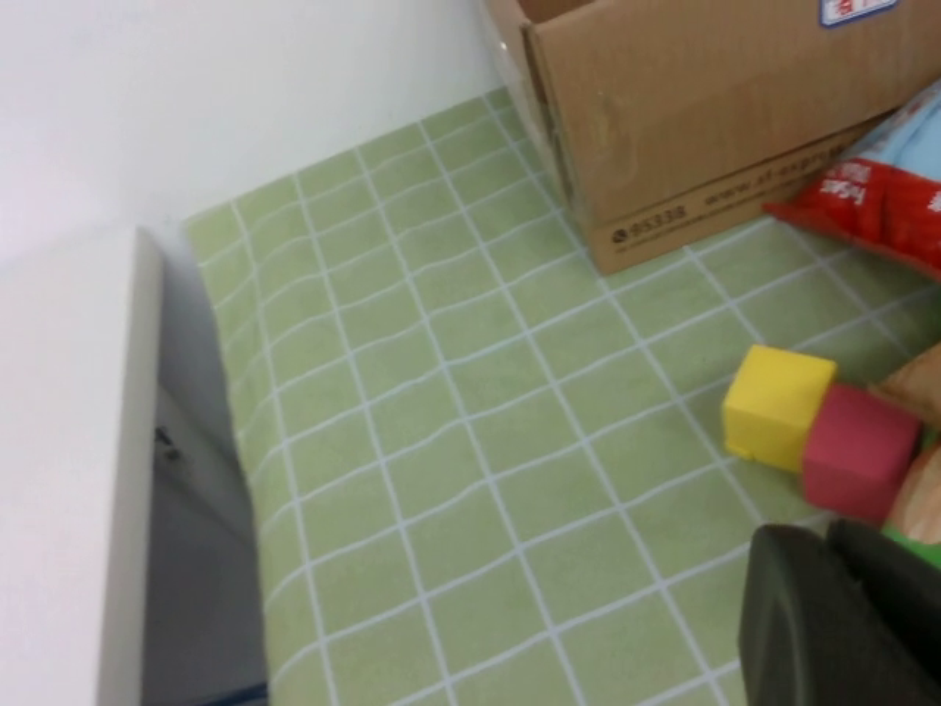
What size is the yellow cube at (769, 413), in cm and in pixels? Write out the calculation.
True span ~ 4.9 cm
Opposite edges: (753, 459), (792, 353)
Apparent span = sqrt((792 - 753)**2 + (459 - 353)**2) = 113 px
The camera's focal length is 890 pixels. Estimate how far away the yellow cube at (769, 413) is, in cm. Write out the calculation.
Distance from the camera = focal length * true span / apparent span = 890 * 4.9 / 113 = 38.6 cm
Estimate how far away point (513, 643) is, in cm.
37.2
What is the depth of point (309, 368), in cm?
52.0
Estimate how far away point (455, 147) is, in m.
0.617
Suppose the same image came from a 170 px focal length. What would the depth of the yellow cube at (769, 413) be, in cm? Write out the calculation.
Distance from the camera = focal length * true span / apparent span = 170 * 4.9 / 113 = 7.4 cm
